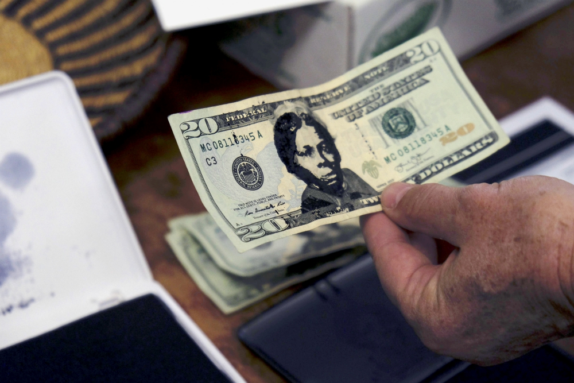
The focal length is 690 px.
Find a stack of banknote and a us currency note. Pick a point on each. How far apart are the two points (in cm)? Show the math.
Stack of banknote: pixel (259, 261), depth ≈ 38.5 cm
Us currency note: pixel (336, 143), depth ≈ 35.0 cm
Difference across the image ≈ 7.6 cm
Depth difference = 38.5 − 35.0 = 3.5 cm
Straight-line distance = √(difference across the image² + depth difference²) = √(7.6² + 3.5²) = 8.4 cm
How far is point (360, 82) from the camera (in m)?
0.366
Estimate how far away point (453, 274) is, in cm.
28.0
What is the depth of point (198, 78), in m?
0.484
